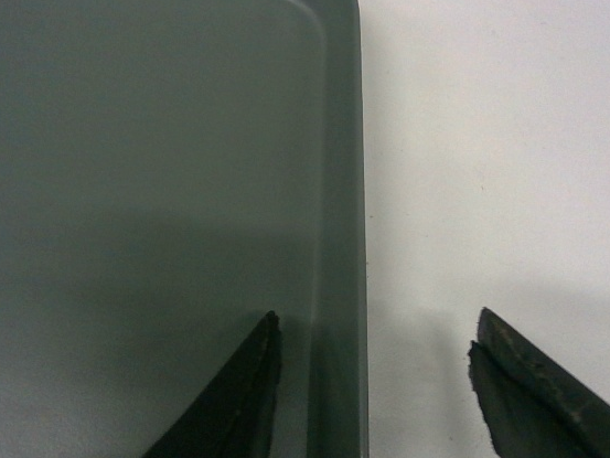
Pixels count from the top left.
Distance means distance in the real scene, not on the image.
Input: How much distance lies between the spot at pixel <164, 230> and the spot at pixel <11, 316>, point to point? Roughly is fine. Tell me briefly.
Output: Around 4 centimetres.
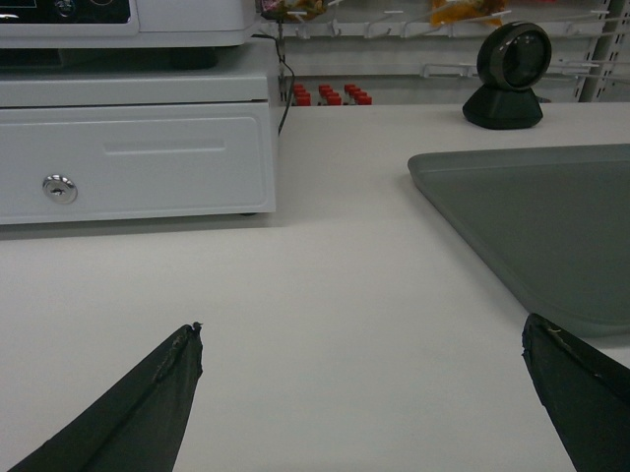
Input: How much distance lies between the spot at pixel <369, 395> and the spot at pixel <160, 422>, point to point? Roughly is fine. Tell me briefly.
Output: Around 12 centimetres.
